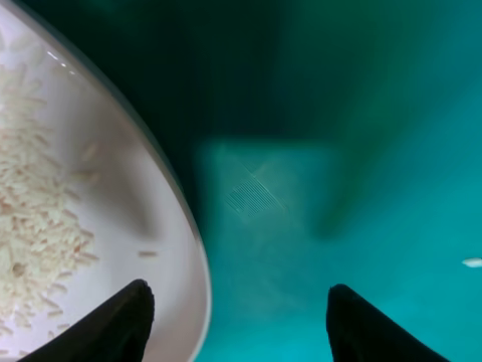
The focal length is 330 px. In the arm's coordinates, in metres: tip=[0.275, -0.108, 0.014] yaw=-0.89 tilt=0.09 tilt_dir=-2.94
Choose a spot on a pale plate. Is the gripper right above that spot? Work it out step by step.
Pale plate: pixel (132, 209)
Where the gripper would land: (240, 254)
Error right in the image ≈ -0.033 m
Error up in the image ≈ 0.021 m
Image right, in the arm's axes = (cos(yaw), sin(yaw)) = (cos(-0.89), sin(-0.89)) = (0.629, -0.777)
Image up, in the arm's axes = (-sin(yaw), cos(yaw)) = (0.777, 0.629)
Move = error right · image right + error up · image up = -0.033 · (0.629, -0.777) + 0.021 · (0.777, 0.629) = (-0.004, 0.039) m
Target = tip + move = (0.275, -0.108) + (-0.004, 0.039) = (0.271, -0.069) m
Distance to move = √((-0.004)² + 0.039²) = 0.039 m
Lined up (within 0.02 m)? 0.039 ≥ 0.02, so no
